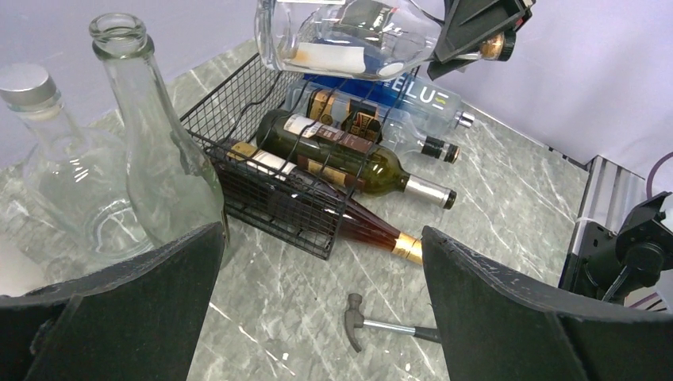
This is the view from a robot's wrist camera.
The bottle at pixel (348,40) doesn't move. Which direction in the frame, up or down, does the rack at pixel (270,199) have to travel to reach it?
Up.
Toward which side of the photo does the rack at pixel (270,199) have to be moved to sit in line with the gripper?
Right.
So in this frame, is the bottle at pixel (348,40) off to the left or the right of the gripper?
Right.
